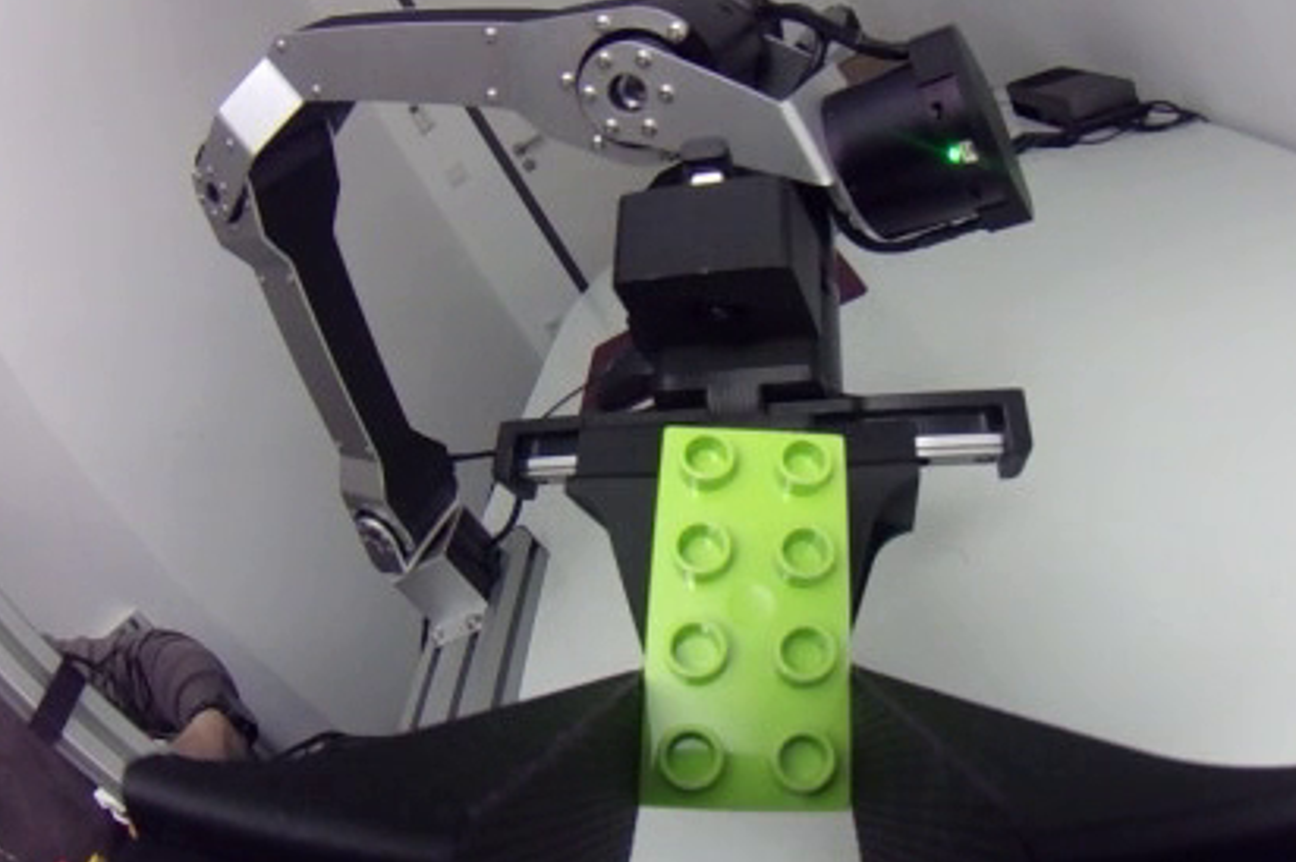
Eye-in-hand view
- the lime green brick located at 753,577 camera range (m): 0.12
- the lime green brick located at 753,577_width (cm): 3
